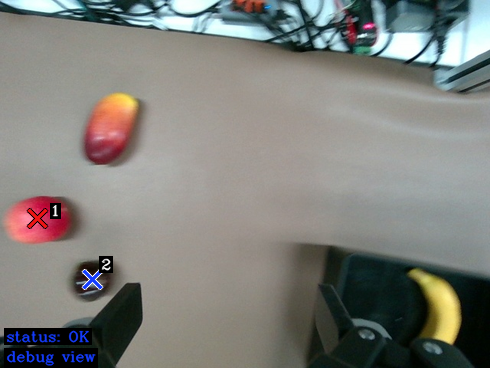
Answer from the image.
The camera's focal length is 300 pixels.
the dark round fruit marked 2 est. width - 2.1 inches
